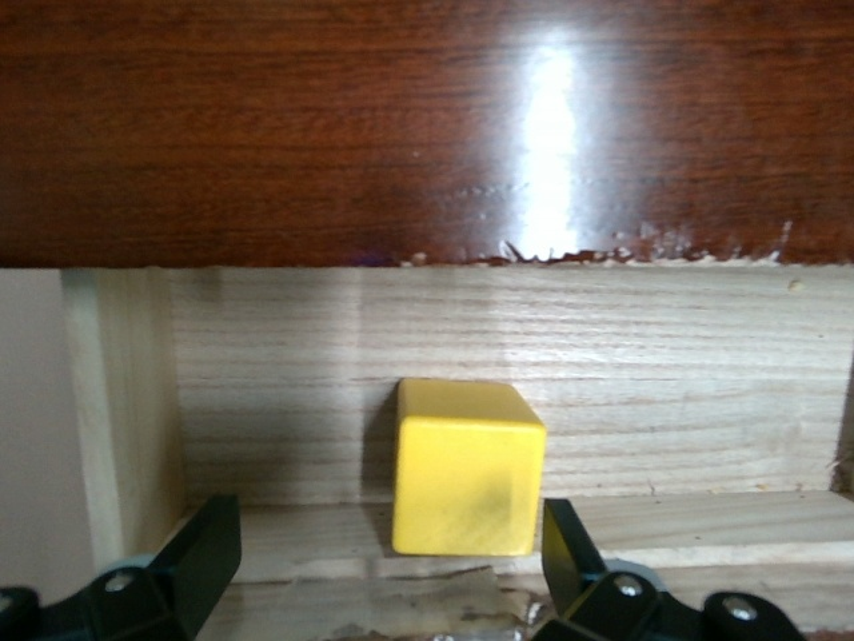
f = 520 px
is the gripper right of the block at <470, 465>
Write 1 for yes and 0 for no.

0

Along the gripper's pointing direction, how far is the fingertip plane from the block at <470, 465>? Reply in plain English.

Approx. 0.012 m.

